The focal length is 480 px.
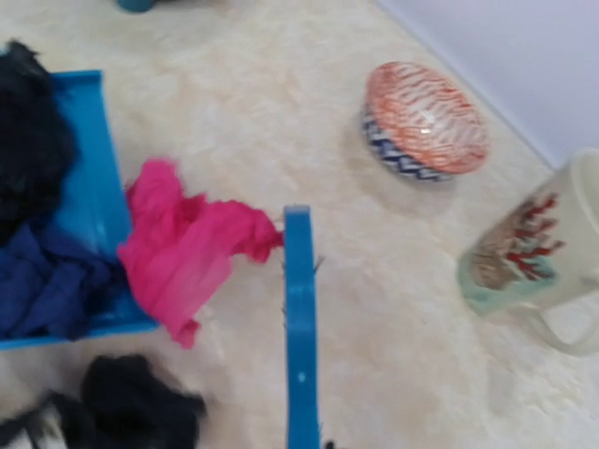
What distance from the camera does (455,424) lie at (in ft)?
1.043

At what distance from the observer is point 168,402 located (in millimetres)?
229

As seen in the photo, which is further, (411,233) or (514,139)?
(514,139)

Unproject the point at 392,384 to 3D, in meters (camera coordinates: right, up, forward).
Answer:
(0.067, -0.110, 0.316)

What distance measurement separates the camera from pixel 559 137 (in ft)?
1.702

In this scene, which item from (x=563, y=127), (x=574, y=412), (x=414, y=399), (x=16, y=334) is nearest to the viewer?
(x=16, y=334)

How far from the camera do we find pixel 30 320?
154 millimetres

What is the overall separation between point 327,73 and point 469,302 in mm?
246

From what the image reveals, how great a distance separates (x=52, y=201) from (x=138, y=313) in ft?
0.193

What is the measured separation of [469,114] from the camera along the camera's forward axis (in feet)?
1.342

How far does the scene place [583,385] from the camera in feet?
1.241

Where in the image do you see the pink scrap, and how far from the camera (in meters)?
(182, 248), 0.181 meters

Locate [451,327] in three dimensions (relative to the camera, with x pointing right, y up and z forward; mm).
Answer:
(122, -80, 357)

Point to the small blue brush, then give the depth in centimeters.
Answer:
[299,319], 11.5 centimeters

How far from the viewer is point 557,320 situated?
0.403 m

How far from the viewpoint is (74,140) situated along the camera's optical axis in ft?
0.656

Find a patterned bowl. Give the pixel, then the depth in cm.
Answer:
(427,117), 43.0 cm

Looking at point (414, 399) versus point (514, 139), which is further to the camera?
point (514, 139)

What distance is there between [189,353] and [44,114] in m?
0.161

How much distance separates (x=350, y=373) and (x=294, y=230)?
0.208m

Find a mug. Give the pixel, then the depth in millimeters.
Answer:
(533,253), 301 millimeters
